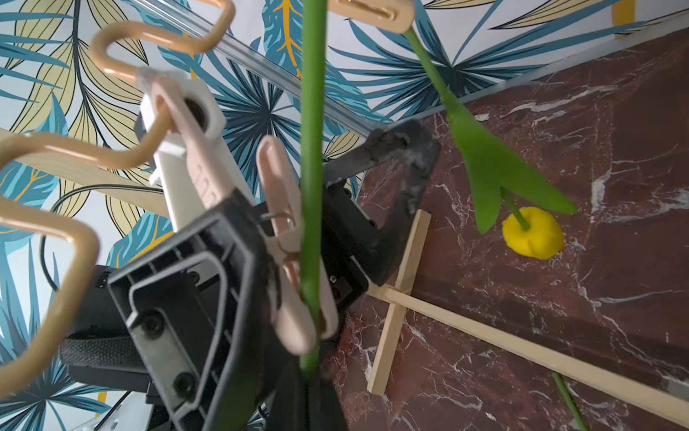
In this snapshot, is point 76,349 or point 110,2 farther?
point 110,2

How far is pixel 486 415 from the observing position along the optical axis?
362 mm

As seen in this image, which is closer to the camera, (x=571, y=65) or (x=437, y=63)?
(x=571, y=65)

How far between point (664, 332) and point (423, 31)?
0.426m

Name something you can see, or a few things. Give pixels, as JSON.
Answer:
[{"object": "white clip", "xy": [289, 276]}, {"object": "yellow flower", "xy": [531, 233]}]

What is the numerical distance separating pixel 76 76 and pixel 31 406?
603mm

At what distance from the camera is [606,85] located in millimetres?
384

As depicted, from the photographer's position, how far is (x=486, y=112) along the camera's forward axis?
0.515 m

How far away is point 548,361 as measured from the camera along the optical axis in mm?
293

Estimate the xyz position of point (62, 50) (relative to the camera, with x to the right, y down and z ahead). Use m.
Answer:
(-0.547, -0.298, 0.515)

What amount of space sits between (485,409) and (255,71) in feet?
2.324

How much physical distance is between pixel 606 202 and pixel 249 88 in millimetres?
660

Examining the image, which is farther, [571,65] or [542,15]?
[571,65]

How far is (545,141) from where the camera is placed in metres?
0.419

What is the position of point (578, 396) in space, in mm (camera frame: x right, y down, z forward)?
(202, 147, 309)

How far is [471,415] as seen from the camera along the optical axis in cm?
37.4

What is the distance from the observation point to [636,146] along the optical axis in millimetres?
341

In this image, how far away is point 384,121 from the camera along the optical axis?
79.0 cm
